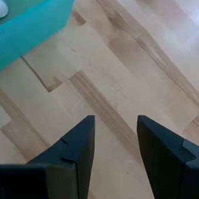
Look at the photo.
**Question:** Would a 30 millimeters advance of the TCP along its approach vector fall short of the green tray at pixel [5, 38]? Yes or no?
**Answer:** Yes.

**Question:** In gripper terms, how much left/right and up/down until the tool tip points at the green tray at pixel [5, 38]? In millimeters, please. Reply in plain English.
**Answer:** Lining the jaws up with the green tray at pixel [5, 38] requires a translation of 88 millimeters left and 45 millimeters up.

